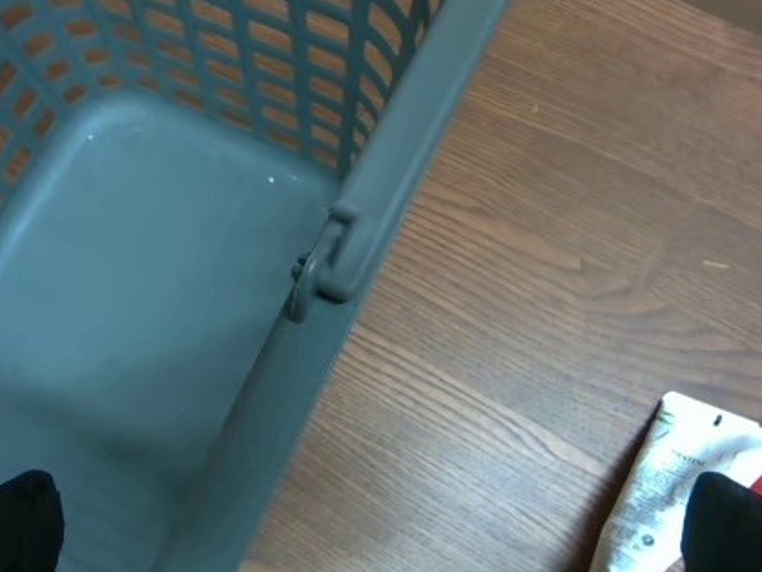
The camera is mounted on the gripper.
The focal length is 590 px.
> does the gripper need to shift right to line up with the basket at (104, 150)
no
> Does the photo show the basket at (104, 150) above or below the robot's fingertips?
above
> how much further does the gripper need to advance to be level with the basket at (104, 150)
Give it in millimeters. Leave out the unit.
355
